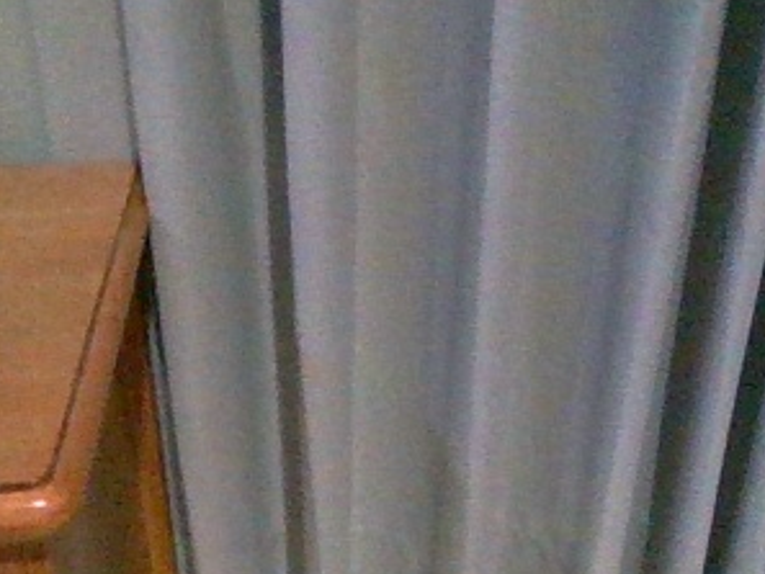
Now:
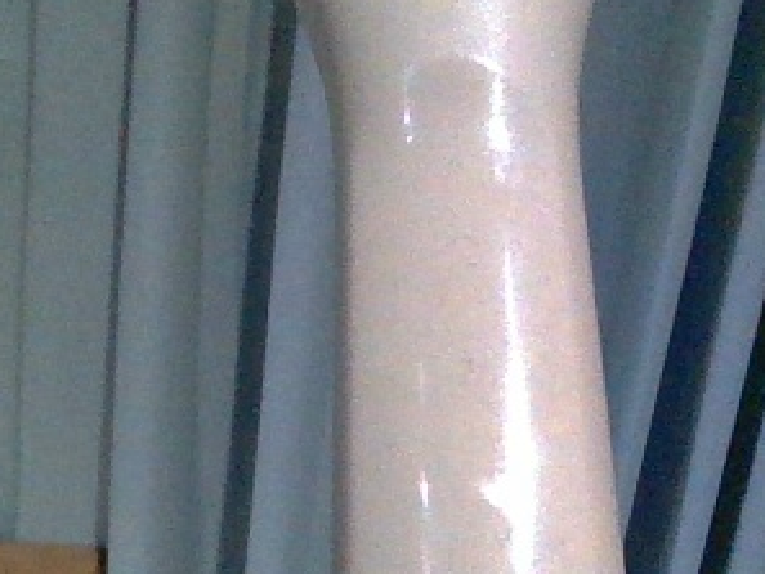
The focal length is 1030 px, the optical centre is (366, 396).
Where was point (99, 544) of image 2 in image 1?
[134, 154]
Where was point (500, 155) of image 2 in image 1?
out of view
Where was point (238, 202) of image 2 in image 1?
out of view
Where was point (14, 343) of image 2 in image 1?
out of view
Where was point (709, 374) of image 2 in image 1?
out of view
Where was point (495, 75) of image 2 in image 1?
out of view
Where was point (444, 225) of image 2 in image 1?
out of view
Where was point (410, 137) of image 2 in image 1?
out of view
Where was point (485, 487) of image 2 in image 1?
out of view
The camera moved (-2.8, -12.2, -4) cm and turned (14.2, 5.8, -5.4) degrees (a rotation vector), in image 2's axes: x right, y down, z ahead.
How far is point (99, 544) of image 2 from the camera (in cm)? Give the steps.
Match in image 1: (134, 154)
Lens distortion: small
Corrected for the turn = (134, 154) rotated by (-14.2, -5.8, 5.4) degrees = (42, 385)
Disparity in y = 385 − 544 = -159 px
Pixels from centre = 385 − 396 = -11 px
Depth = (focal length × move down − pixels from centre × move ahead) / disparity = (1030 × (-12.2) − (-11) × (-4)) / (-159) = (-12566 − 44) / (-159) = -12610 / (-159) = 79.3 cm
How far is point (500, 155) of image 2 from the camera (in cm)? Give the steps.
Match in image 1: out of view, so can't triangulate
Depth by eye ≈ 8.9 cm
